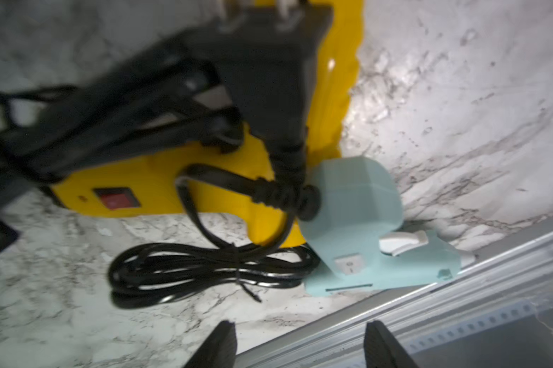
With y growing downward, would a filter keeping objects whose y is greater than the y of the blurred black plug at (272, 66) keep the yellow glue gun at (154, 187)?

Yes

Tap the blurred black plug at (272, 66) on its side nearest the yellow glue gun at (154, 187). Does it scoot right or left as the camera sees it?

Right

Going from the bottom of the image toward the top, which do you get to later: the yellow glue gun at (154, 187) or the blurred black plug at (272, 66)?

The blurred black plug

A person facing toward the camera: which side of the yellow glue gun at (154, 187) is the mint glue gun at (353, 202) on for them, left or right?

Left

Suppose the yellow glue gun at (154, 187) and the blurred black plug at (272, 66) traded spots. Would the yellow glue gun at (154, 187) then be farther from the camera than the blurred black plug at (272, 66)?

No

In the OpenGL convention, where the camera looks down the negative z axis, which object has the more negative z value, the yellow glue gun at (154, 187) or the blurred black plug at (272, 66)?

The yellow glue gun

